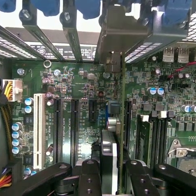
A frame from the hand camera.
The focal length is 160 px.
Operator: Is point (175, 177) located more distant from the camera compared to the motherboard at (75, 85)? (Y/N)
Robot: N
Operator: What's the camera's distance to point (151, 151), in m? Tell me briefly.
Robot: The depth of point (151, 151) is 0.201 m.
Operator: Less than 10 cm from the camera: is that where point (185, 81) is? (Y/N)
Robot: N
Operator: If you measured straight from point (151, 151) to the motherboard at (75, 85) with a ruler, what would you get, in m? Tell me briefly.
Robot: The real-world distance between point (151, 151) and the motherboard at (75, 85) is approximately 0.125 m.
